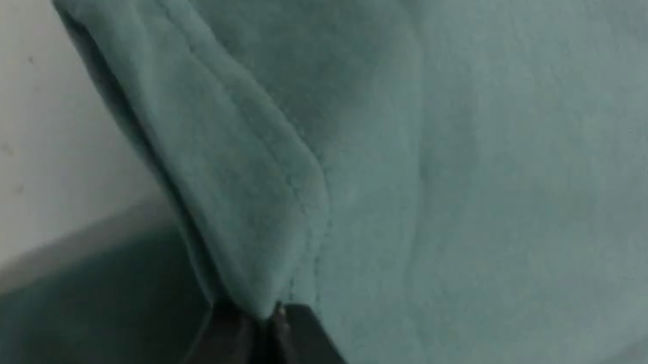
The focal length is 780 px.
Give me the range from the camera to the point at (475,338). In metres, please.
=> Roughly 0.242 m.
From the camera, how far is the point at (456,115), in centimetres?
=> Roughly 22.4 cm.
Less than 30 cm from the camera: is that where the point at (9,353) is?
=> Yes.
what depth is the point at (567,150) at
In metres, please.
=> Roughly 0.247 m.
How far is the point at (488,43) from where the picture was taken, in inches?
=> Roughly 8.9 in.
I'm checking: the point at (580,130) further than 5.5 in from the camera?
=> Yes.
